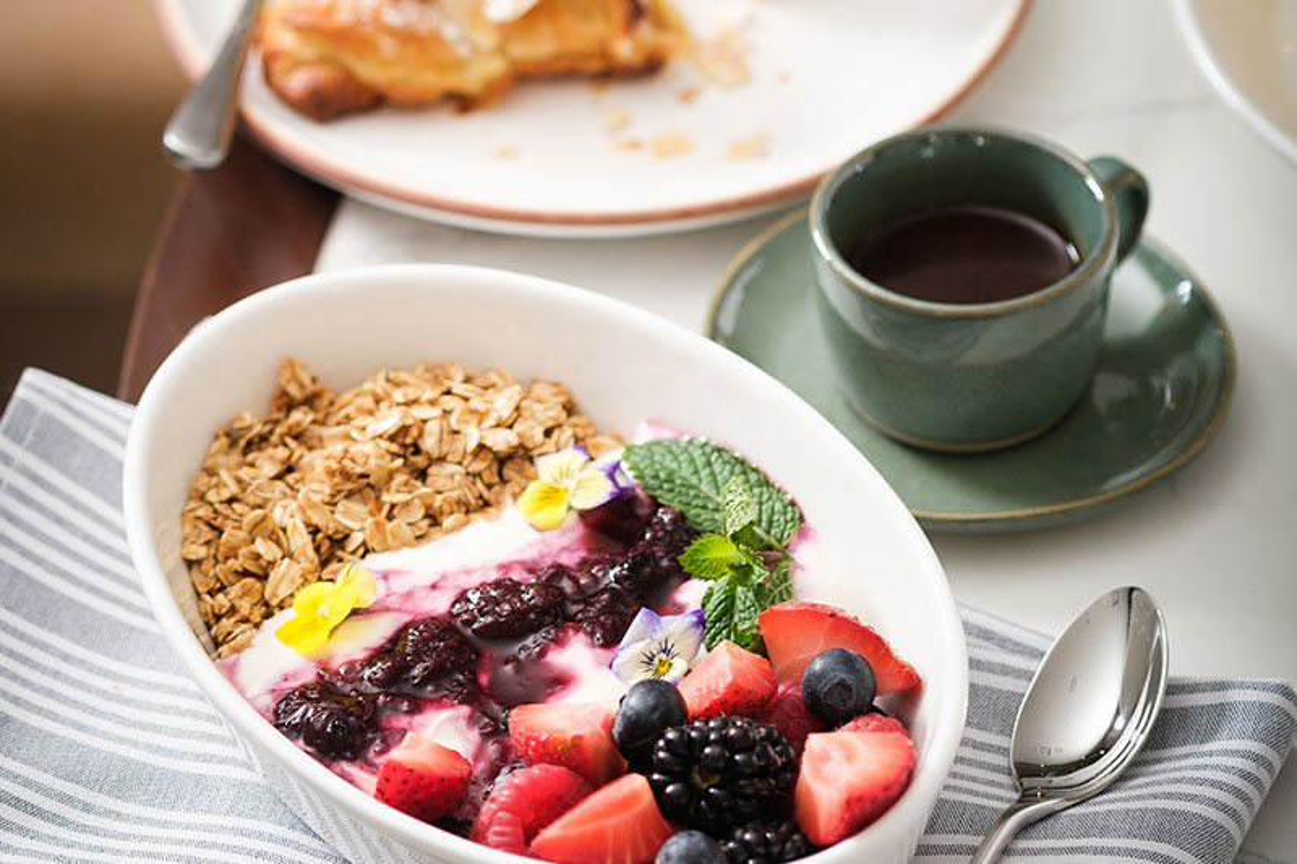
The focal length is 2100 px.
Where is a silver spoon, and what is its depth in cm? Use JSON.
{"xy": [1083, 710], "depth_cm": 43.7}
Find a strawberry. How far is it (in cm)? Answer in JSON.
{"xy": [827, 633], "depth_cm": 40.2}
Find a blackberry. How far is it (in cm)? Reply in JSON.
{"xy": [722, 772], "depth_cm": 37.7}
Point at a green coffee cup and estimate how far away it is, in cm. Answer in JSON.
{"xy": [970, 334], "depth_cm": 46.1}
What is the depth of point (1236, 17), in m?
0.523
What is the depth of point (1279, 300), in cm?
53.3
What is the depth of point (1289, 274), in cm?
54.0
